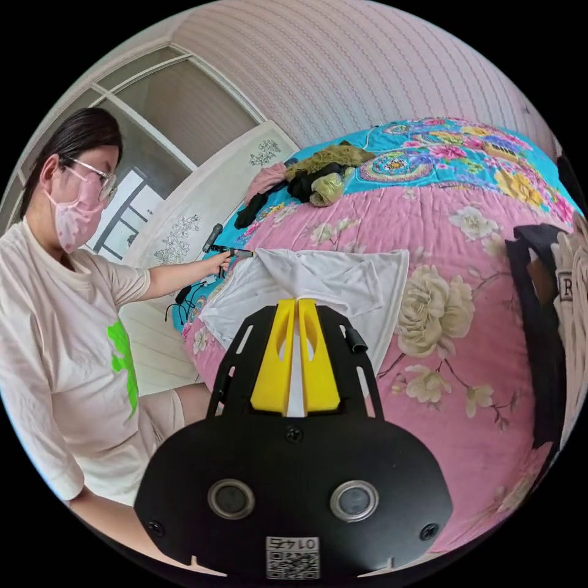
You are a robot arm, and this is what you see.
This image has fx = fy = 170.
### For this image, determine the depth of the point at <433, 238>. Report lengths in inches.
12.0 inches

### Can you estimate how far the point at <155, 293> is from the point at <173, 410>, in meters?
0.404 meters

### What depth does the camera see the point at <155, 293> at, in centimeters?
48.1 centimeters

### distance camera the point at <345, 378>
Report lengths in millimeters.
66 millimeters

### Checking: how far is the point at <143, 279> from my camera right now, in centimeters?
43.7 centimeters

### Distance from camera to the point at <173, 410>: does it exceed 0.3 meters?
Yes

